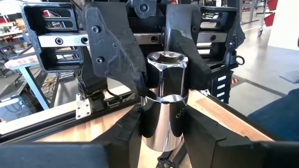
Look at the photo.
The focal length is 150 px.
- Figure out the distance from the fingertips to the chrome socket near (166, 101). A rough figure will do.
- 3 cm
